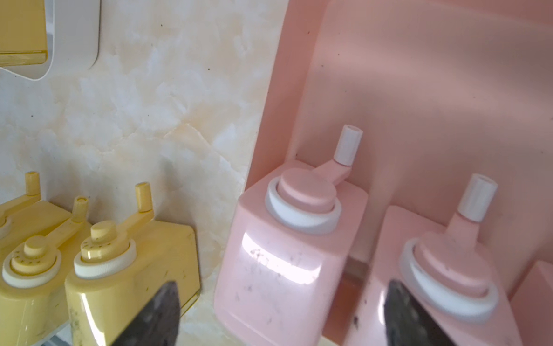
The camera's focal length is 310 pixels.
[request] Work out how far the spot at (x=127, y=19) is from the camera's viewpoint. Reply in plain English.
[reply] The picture puts the spot at (x=127, y=19) at a depth of 9.3 inches.
[request] does the spot at (x=139, y=91) exceed 20 inches in distance from the camera
[reply] no
[request] How far from the spot at (x=515, y=213) is the spot at (x=399, y=159)? Reply in plain English.
[reply] The spot at (x=399, y=159) and the spot at (x=515, y=213) sit about 2.4 inches from each other.
[request] What's the depth to the spot at (x=486, y=193)? Reply in plain English.
[reply] From the viewpoint of this photo, the spot at (x=486, y=193) is 5.9 inches away.
[request] Compute the depth of the spot at (x=515, y=213) in camera coordinates. Reply in plain English.
[reply] The camera depth at the spot at (x=515, y=213) is 6.5 inches.
